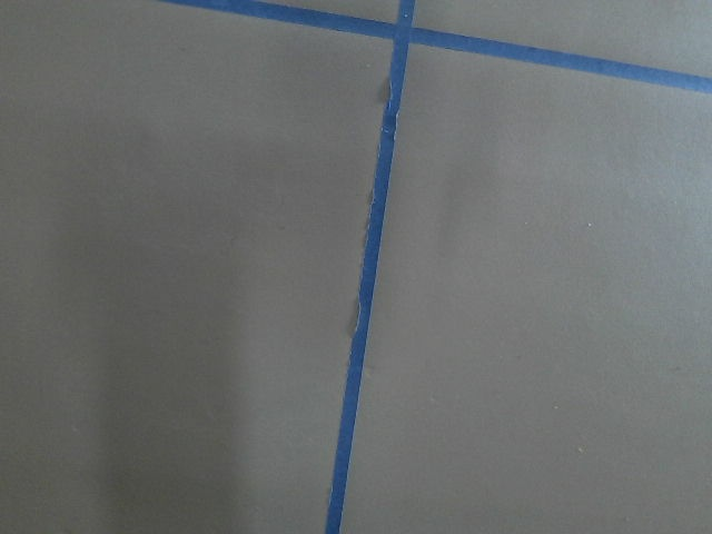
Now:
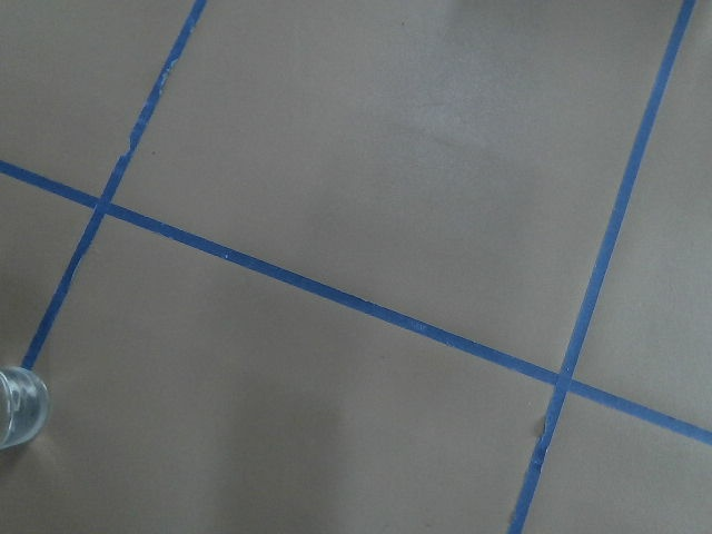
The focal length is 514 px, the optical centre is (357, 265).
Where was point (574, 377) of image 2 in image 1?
[414, 24]
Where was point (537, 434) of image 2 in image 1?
[384, 100]
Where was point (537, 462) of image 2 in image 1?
[389, 131]
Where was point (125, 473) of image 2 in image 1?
out of view
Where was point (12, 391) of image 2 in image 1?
out of view
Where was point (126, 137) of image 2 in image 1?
out of view
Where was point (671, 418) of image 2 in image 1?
[531, 49]
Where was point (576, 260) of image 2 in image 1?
out of view
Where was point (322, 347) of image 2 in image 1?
[105, 53]
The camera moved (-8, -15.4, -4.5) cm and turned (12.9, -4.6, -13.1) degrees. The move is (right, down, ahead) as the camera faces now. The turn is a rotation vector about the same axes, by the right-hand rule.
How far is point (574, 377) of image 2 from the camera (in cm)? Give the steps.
Same point in image 1: (414, 24)
Lens distortion: small
With the camera's turn undone = (414, 24) rotated by (-12.9, 4.6, 13.1) degrees = (488, 172)
Parallax in y = 172 - 377 = -205 px
Pixels from centre = 172 - 265 = -93 px
Depth = (focal length * move down - pixels from centre * move ahead) / parallax = (514 * (-15.4) - (-93) * (-4.5)) / (-205) = (-7915.6 - 418.5) / (-205) = -8334.1 / (-205) = 40.7 cm
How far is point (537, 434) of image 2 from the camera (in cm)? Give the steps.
Same point in image 1: (384, 100)
Lens distortion: small
With the camera's turn undone = (384, 100) rotated by (-12.9, 4.6, 13.1) degrees = (446, 234)
Parallax in y = 234 - 434 = -200 px
Pixels from centre = 234 - 265 = -31 px
Depth = (focal length * move down - pixels from centre * move ahead) / parallax = (514 * (-15.4) - (-31) * (-4.5)) / (-200) = (-7915.6 - 139.5) / (-200) = -8055.1 / (-200) = 40.3 cm
